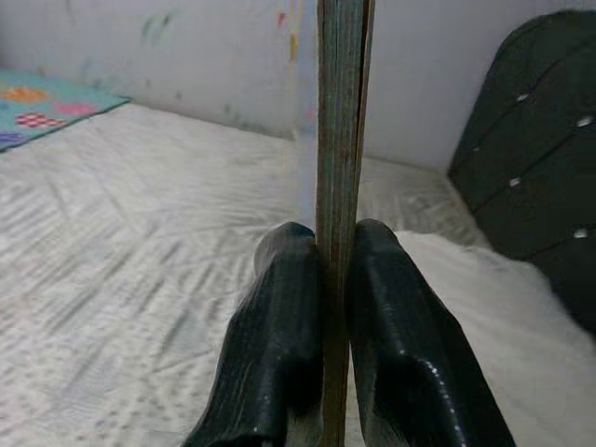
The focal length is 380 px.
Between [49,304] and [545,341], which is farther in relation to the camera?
[49,304]

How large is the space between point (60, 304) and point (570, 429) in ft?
2.107

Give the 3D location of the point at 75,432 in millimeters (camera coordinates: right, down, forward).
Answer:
(-242, 233, 414)

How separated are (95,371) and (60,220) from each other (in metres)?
0.378

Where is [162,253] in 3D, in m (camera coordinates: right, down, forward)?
(-0.252, 0.063, 0.705)

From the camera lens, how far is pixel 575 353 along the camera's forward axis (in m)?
0.446

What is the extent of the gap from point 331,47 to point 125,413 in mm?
496

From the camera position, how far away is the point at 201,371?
1.671ft

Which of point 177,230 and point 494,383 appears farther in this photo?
point 177,230

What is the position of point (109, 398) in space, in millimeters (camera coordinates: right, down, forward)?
(-225, 214, 452)

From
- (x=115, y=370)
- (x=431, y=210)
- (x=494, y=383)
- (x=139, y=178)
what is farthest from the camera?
(x=431, y=210)

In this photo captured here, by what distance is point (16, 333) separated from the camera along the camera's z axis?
502 mm

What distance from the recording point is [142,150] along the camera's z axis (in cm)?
108.6

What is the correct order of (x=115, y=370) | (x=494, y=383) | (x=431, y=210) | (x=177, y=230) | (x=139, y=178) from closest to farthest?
(x=494, y=383) → (x=115, y=370) → (x=177, y=230) → (x=139, y=178) → (x=431, y=210)

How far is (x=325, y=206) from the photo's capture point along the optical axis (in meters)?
0.081

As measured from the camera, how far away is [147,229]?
76.2cm

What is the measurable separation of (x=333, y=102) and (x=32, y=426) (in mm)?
511

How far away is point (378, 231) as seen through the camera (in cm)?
8.7

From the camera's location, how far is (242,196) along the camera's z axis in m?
0.958

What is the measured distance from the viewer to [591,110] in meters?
0.744

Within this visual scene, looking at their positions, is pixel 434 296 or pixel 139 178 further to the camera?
pixel 139 178

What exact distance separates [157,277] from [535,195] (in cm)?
82.1

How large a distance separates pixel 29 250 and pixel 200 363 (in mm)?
377
